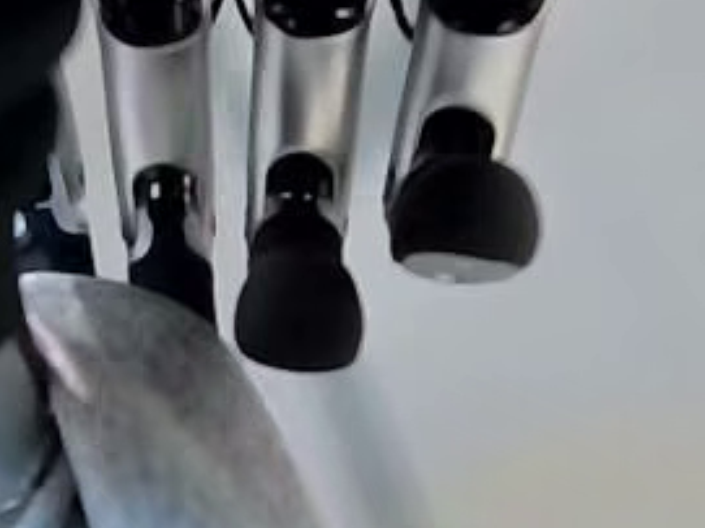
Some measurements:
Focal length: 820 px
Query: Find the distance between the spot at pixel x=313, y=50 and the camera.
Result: Around 0.138 m
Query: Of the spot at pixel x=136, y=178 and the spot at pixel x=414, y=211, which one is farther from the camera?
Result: The spot at pixel x=136, y=178
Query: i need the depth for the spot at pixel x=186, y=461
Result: Around 0.094 m
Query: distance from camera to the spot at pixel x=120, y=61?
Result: Around 0.135 m
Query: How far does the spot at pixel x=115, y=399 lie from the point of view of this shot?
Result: Around 0.094 m
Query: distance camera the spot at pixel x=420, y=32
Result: Around 0.126 m
